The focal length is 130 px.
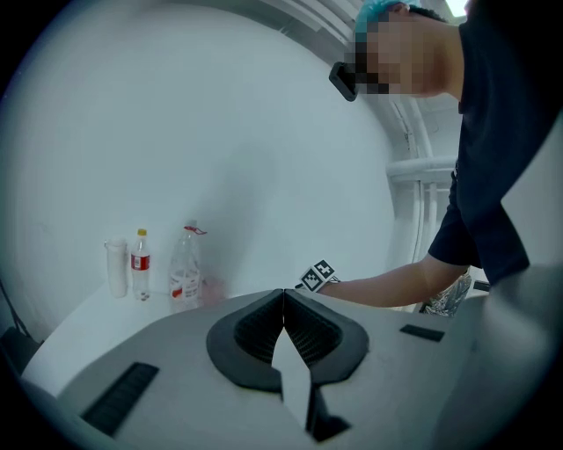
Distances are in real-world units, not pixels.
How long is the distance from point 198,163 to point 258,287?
0.573 metres

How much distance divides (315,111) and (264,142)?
0.492 metres

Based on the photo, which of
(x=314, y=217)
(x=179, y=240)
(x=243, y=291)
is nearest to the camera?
(x=179, y=240)

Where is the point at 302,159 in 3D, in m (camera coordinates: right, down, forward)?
(0.106, -0.339, 0.651)

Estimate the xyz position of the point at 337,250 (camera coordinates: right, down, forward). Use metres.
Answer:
(0.375, 0.177, 0.851)

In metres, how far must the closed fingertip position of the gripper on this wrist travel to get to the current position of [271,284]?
0.552

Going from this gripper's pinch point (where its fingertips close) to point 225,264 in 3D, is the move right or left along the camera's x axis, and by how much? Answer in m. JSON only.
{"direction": "left", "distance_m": 0.229}

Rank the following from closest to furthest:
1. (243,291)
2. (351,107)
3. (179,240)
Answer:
(179,240)
(243,291)
(351,107)

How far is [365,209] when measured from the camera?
1.041 meters

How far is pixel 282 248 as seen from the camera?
2.044 ft

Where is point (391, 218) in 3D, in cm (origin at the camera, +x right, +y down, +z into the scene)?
(148.5, -7.6, 149.5)

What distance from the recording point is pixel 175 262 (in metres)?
0.376

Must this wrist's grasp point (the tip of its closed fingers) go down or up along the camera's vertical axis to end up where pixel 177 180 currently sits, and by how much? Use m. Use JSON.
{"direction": "up", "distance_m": 0.204}

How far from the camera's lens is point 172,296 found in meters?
0.308

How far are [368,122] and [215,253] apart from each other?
6.024 ft

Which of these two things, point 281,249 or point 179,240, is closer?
point 179,240

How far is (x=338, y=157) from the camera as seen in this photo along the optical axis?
0.811m

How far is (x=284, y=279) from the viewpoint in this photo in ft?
2.114

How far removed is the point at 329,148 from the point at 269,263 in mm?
775

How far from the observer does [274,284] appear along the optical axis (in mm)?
614

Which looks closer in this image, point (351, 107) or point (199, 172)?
point (199, 172)

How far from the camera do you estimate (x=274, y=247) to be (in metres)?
0.597

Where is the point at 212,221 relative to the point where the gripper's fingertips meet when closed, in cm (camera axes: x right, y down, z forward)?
(-26.2, -6.4, 34.4)

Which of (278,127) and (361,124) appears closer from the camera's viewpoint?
(278,127)

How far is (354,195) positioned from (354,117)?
0.786 m

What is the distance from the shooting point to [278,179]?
586mm

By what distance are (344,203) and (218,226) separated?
0.790 m
